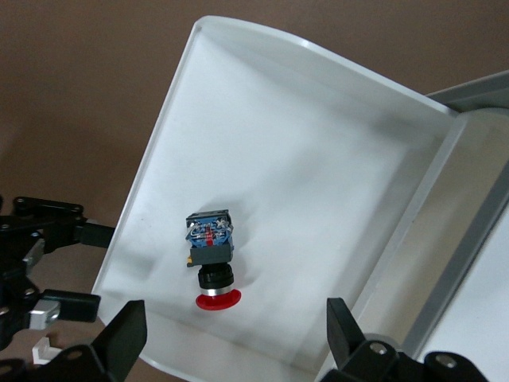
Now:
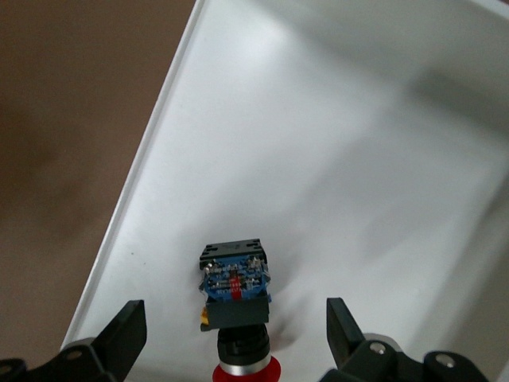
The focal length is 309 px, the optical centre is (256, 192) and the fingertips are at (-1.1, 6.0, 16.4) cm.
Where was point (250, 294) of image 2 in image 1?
[218, 242]
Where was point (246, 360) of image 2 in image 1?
[216, 286]
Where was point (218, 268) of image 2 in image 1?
[198, 225]
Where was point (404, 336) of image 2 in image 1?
[330, 279]
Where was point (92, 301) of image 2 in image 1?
[115, 253]
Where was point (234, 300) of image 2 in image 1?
[208, 246]
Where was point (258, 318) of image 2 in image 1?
[224, 258]
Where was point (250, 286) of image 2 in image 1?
[218, 237]
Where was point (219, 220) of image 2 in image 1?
[201, 196]
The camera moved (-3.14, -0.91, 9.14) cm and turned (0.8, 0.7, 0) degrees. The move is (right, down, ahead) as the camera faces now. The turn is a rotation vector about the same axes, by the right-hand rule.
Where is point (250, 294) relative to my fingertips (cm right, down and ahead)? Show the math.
In image 1: (218, 242)
Lens distortion: small
With the camera's turn undone = (218, 242) rotated by (-0.8, -0.7, 0) degrees = (214, 247)
Shift in y = 247 - 294 = -47 px
Pixels from centre = 247 - 192 = 55 px
Depth = (focal length * move down - pixels from centre * move ahead) / shift = (309 * (-0.91) - 55 * 9.14) / (-47) = (-281.19 - 502.7) / (-47) = -783.89 / (-47) = 16.7 cm
Right of the camera = (x - centre x) * depth / focal length = (250 - 256) * 16.7 / 309 = -0.3 cm
Down from the camera = (y - centre y) * depth / focal length = (294 - 192) * 16.7 / 309 = 5.5 cm
Offset = (right, down, depth) - fingertips = (-0.3, 5.5, 16.7) - (-1.1, 6.0, 16.4) = (0.8, -0.5, 0.3) cm
If I closed now, would that point be between the fingertips? yes
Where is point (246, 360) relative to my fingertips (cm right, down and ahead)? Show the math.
In image 1: (216, 286)
Lens distortion: small
With the camera's turn undone = (216, 286) rotated by (-0.8, -0.7, 0) degrees = (212, 291)
Shift in y = 291 - 360 = -69 px
Pixels from centre = 291 - 192 = 99 px
Depth = (focal length * move down - pixels from centre * move ahead) / shift = (309 * (-0.91) - 99 * 9.14) / (-69) = (-281.19 - 904.86) / (-69) = -1186.05 / (-69) = 17.2 cm
Right of the camera: about -0.6 cm
Down from the camera: about 9.5 cm
Offset = (right, down, depth) - fingertips = (-0.6, 9.5, 17.2) - (-1.1, 6.0, 16.4) = (0.5, 3.5, 0.8) cm
If I closed now, would that point be between the fingertips? no
